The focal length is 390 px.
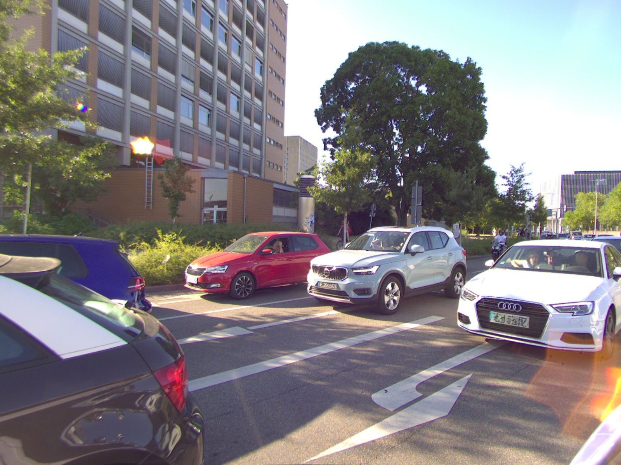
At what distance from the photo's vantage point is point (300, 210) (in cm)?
2256

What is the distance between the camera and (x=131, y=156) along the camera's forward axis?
36.7 metres

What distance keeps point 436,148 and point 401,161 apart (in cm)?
336

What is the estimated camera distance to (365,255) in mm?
7100

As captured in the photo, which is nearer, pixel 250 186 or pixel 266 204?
pixel 250 186

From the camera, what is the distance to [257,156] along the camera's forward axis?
57.6 meters

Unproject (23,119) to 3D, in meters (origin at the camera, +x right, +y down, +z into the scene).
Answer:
(-5.97, -2.26, 7.94)

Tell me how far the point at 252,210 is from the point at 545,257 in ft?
81.3

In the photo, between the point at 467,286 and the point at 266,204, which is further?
the point at 266,204

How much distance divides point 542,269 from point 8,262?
19.7 feet

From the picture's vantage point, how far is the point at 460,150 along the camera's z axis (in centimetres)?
3182

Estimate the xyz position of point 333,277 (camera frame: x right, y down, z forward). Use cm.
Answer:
(42, 79, 709)

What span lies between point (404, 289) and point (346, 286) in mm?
1187

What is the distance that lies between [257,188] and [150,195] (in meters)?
7.88

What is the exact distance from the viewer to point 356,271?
22.8 ft

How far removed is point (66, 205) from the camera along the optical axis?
26082 mm

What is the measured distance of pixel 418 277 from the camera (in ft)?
25.5

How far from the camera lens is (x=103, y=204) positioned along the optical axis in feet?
96.3

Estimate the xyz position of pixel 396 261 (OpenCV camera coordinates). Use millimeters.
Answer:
(1598, 523, 7218)

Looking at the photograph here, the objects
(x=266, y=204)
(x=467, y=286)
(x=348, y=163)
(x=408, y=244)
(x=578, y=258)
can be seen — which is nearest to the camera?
(x=467, y=286)

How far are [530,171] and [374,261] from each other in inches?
1207

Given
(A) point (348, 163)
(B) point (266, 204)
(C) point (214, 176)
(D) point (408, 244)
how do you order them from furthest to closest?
1. (B) point (266, 204)
2. (C) point (214, 176)
3. (A) point (348, 163)
4. (D) point (408, 244)

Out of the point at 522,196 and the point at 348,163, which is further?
the point at 522,196
